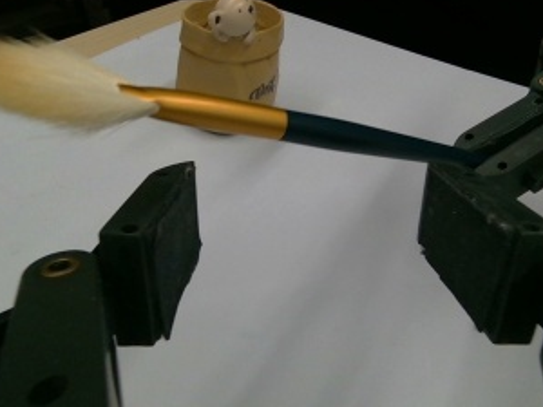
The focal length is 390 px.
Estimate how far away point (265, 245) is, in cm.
23.5
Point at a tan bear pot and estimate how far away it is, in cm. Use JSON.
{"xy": [228, 67], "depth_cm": 26.6}
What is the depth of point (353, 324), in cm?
20.3
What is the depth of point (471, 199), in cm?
8.1
